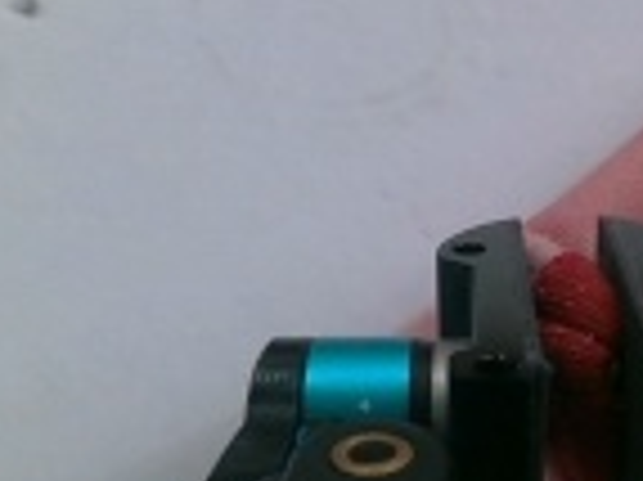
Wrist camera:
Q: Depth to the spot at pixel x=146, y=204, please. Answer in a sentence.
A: The camera is separated from the spot at pixel x=146, y=204 by 6.6 in.
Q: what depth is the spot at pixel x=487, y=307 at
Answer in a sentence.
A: Along the camera's viewing axis, the spot at pixel x=487, y=307 is 3.4 in out.
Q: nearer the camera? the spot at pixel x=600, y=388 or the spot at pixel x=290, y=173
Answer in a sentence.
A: Of the spot at pixel x=290, y=173 and the spot at pixel x=600, y=388, the one nearer the lens is the spot at pixel x=600, y=388.
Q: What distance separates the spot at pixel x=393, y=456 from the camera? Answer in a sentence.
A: Along the camera's viewing axis, the spot at pixel x=393, y=456 is 2.9 in out.
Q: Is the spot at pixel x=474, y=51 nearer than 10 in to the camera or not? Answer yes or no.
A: yes
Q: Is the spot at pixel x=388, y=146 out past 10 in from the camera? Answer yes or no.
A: no
